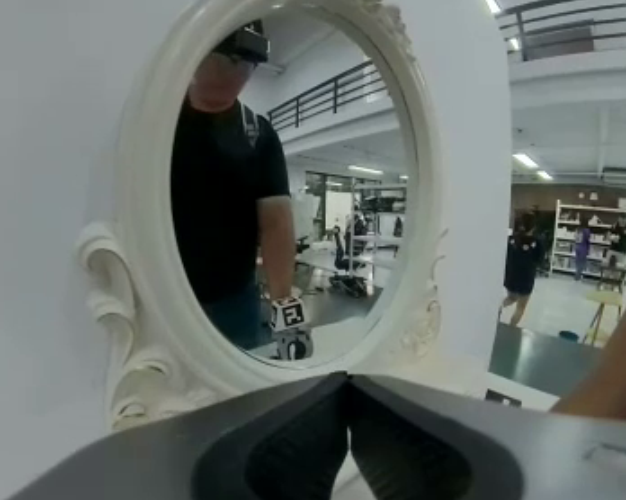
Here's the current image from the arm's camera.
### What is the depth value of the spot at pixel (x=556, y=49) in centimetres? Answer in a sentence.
Seen from the camera, the spot at pixel (x=556, y=49) lies at a depth of 183 cm.

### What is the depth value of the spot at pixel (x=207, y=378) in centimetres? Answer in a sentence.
Seen from the camera, the spot at pixel (x=207, y=378) lies at a depth of 29 cm.

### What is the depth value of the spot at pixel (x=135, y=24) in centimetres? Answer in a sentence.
Seen from the camera, the spot at pixel (x=135, y=24) lies at a depth of 22 cm.

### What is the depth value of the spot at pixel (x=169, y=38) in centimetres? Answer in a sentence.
Seen from the camera, the spot at pixel (x=169, y=38) lies at a depth of 22 cm.

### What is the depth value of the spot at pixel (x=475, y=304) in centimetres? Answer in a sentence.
Seen from the camera, the spot at pixel (x=475, y=304) lies at a depth of 82 cm.

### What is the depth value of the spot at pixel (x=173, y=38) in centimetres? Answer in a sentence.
Seen from the camera, the spot at pixel (x=173, y=38) lies at a depth of 22 cm.

